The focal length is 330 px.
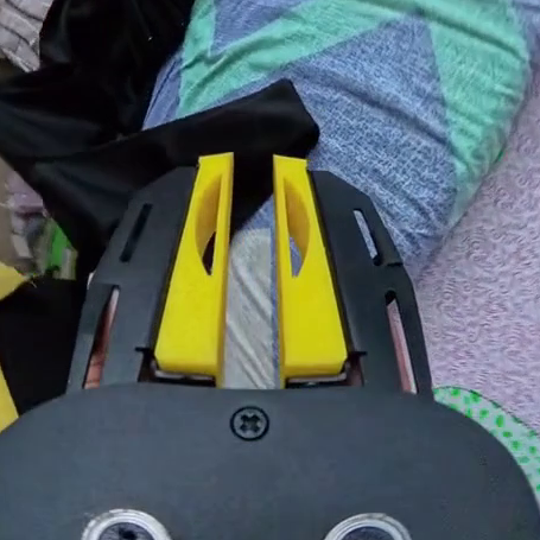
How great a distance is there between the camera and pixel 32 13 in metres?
0.695

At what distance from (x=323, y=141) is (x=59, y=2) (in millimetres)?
548

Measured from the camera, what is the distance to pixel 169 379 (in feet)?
0.224

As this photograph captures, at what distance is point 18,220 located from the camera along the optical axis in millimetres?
2394

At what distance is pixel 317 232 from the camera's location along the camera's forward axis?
0.296 ft

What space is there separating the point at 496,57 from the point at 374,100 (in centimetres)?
10.5

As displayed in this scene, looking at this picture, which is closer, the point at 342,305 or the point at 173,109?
the point at 342,305

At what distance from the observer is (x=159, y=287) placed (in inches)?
2.99

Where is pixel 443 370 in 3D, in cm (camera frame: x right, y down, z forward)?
(13.7, 8.8, 25.4)

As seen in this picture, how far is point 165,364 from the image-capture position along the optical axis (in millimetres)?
67

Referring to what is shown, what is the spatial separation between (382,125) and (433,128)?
1.68 inches

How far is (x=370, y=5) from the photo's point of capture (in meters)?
0.207

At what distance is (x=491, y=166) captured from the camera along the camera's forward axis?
0.217 m

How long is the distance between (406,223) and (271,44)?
19.7 centimetres

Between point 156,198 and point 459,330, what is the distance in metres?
0.246

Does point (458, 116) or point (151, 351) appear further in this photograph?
point (458, 116)

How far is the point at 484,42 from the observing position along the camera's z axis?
18.0 cm

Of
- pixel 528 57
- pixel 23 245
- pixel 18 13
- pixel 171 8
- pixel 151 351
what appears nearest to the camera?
pixel 151 351

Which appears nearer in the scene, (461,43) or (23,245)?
(461,43)

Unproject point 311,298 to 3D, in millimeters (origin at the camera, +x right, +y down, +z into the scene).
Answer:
(9, 7, 78)

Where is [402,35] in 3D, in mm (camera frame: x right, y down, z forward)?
(115, -181, 213)

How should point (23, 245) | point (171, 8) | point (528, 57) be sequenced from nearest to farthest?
point (528, 57)
point (171, 8)
point (23, 245)

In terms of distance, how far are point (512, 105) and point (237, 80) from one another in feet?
0.799
